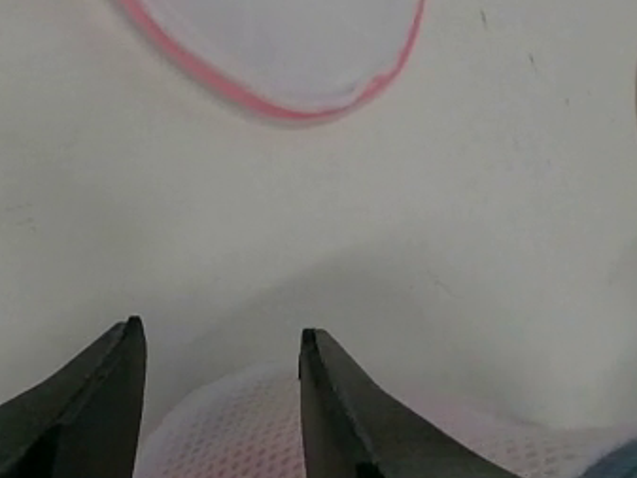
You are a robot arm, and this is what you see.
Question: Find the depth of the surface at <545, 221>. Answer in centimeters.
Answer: 37.9

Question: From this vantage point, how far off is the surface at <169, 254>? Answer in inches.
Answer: 10.6

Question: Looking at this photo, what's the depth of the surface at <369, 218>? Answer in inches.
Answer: 12.7

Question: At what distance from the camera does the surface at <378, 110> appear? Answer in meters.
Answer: 0.336

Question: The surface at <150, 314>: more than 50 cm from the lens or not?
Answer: No

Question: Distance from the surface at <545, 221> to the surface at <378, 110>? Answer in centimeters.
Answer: 10.7

